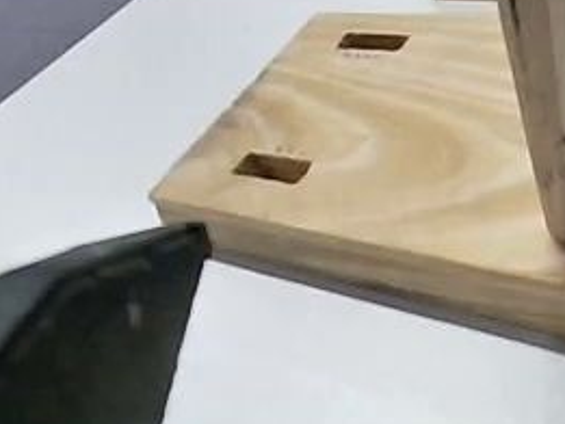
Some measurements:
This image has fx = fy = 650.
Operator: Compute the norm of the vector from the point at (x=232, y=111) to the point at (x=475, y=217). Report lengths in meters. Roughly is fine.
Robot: ~0.14 m
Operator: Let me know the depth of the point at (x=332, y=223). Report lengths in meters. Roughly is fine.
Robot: ~0.22 m
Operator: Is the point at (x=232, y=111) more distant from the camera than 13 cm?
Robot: yes
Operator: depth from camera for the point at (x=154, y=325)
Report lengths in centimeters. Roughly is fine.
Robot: ~8 cm
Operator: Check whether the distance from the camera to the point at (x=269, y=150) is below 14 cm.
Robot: no
